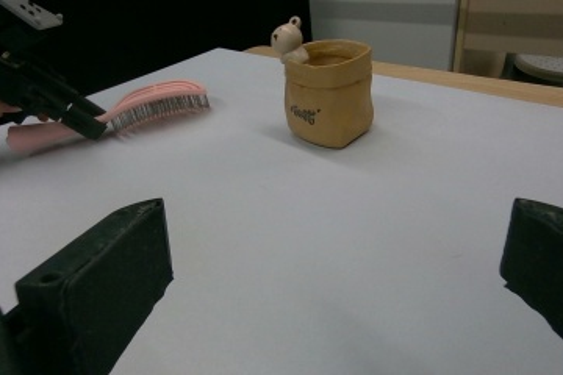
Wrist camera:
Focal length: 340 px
breadth of the tan cup @ (x=329, y=108) ... 75mm
Distance (the hairbrush @ (x=169, y=97), the tan cup @ (x=329, y=108)) ... 224mm
the hairbrush @ (x=169, y=97)-the tan cup @ (x=329, y=108) closer to camera ... the tan cup
